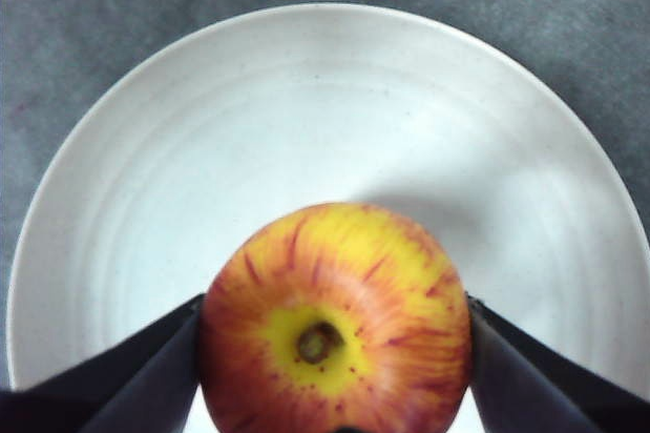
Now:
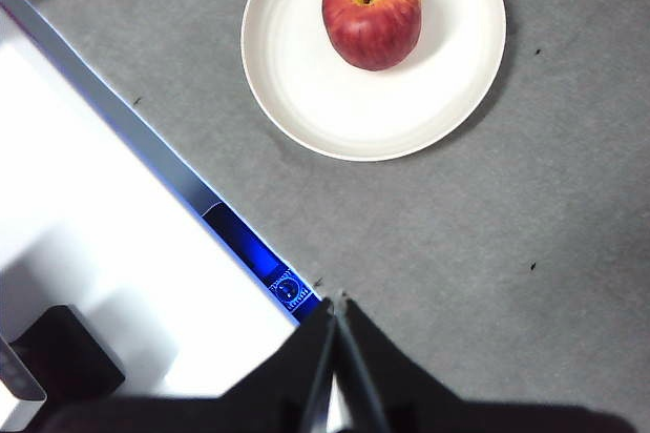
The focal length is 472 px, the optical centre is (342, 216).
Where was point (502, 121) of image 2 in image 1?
out of view
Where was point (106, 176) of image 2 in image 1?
out of view
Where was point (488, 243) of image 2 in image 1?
out of view
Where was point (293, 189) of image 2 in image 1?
out of view
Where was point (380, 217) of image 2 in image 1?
out of view
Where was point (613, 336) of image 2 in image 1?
out of view
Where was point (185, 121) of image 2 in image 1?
out of view
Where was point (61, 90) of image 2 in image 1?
out of view
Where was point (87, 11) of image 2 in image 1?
out of view
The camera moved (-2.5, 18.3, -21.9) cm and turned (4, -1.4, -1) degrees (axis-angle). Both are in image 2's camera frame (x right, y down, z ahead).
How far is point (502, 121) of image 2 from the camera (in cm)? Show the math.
In image 1: out of view, so can't triangulate
Depth by eye ≈ 36.5 cm
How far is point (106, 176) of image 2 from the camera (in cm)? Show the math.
In image 1: out of view, so can't triangulate
Depth by eye ≈ 39.6 cm
